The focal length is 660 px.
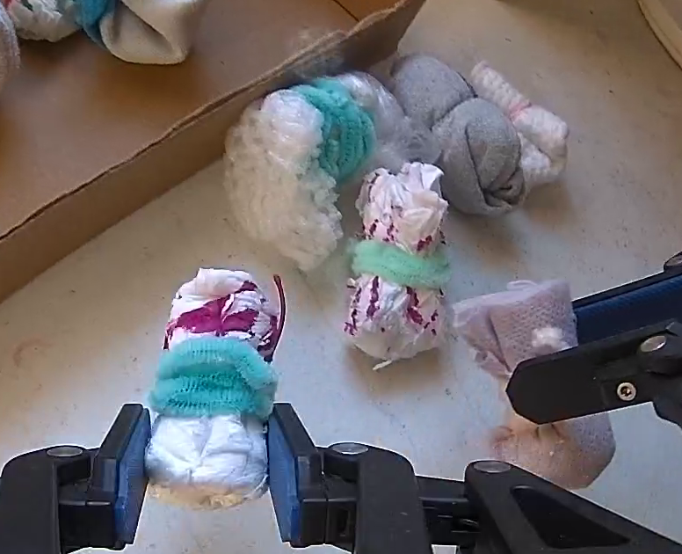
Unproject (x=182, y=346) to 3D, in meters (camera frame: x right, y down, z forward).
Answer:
(-0.037, 0.016, 0.153)

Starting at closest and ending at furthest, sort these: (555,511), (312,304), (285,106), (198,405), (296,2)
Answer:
(555,511) → (198,405) → (285,106) → (312,304) → (296,2)

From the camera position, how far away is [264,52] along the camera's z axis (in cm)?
28.2

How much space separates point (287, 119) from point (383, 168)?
0.159 ft

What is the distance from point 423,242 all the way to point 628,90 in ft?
0.779

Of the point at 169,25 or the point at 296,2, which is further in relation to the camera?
the point at 296,2

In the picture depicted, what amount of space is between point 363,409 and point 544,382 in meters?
0.081

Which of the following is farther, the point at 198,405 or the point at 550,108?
the point at 550,108

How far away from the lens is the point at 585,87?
35.9 centimetres

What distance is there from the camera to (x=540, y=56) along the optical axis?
357 mm

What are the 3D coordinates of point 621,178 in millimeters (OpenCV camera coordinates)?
(152, -51, 334)

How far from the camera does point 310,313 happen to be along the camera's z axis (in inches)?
9.39

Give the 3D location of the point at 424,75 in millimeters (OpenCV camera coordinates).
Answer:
(35, -81, 263)

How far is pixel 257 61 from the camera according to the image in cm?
27.8

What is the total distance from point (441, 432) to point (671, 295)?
0.098m

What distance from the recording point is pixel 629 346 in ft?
0.479

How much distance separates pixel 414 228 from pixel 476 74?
106mm

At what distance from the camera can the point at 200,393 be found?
148 millimetres

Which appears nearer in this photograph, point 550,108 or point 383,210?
point 383,210

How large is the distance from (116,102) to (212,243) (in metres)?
0.070

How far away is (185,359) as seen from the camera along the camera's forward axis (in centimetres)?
15.0

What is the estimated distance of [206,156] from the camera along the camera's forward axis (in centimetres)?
23.8

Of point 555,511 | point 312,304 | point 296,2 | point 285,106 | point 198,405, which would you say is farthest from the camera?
point 296,2
